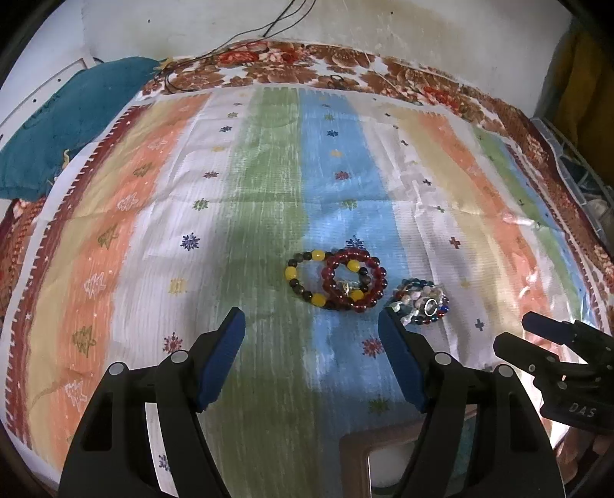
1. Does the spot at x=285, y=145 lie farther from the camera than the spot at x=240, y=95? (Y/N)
N.
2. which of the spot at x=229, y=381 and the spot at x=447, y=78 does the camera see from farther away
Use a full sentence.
Ranking the spot at x=229, y=381 and the spot at x=447, y=78 by depth, the farther comes out as the spot at x=447, y=78.
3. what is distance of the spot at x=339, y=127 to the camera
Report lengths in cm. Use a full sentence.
By my estimate, the spot at x=339, y=127 is 39 cm from the camera.
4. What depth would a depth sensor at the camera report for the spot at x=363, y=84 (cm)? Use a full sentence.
In this image, the depth of the spot at x=363, y=84 is roughly 54 cm.
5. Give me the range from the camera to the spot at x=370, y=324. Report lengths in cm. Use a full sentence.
The distance between the lens and the spot at x=370, y=324 is 22 cm.
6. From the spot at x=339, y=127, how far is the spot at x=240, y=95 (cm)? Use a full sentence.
The spot at x=339, y=127 and the spot at x=240, y=95 are 26 cm apart.
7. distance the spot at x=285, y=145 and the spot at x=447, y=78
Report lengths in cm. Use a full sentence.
Measured point to point, the spot at x=285, y=145 and the spot at x=447, y=78 are 84 cm apart.
